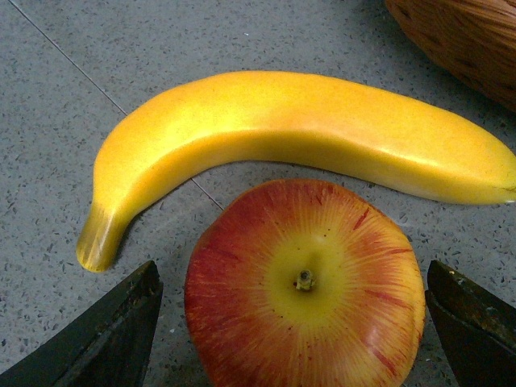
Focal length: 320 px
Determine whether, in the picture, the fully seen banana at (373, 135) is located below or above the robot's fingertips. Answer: above
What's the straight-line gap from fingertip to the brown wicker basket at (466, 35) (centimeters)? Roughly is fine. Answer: 12
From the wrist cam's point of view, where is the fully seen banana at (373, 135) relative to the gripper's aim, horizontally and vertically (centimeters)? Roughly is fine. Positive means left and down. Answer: (-4, -3)
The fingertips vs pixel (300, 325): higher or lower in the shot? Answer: higher
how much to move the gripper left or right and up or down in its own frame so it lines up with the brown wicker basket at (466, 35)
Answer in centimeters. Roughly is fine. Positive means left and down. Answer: (-8, -6)
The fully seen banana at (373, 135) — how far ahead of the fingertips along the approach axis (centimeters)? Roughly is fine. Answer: 5
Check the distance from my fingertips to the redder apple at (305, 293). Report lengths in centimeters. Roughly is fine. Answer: 2
